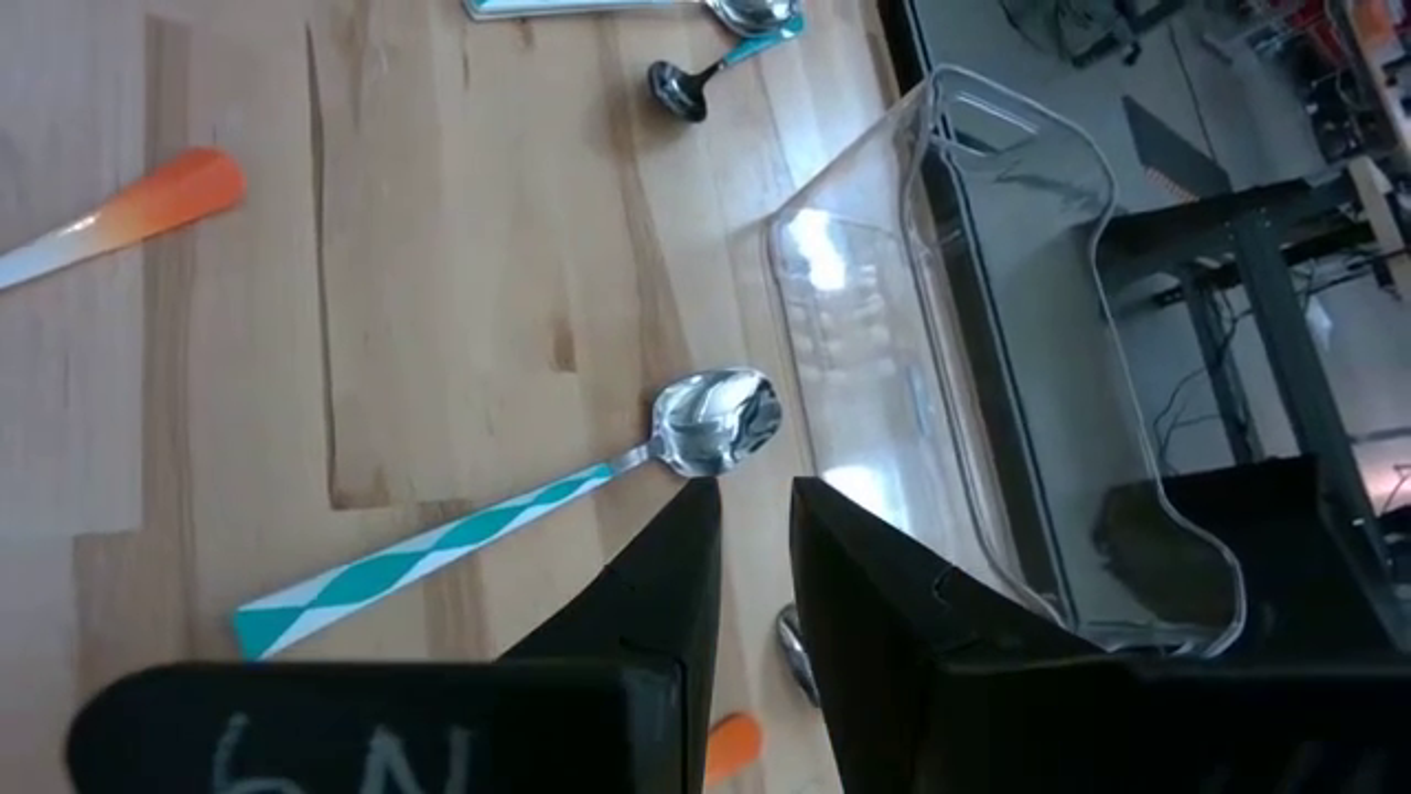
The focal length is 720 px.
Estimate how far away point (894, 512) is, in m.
0.361
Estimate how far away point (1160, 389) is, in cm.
276.8
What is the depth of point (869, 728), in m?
0.075
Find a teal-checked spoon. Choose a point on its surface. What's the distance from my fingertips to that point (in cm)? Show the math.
Where the fingertips would meet: at (771, 514), depth ≈ 10.9 cm
Teal-checked spoon: at (442, 561), depth ≈ 21.4 cm
Ahead = object depth - fingertip depth = 21.4 - 10.9 = 10.5 cm
Right of the fingertips ≈ -8.8 cm
Down from the fingertips ≈ 3.2 cm
Total distance = √(ahead² + right² + down²) = √(10.5² + (-8.8)² + 3.2²) = 14.1 cm
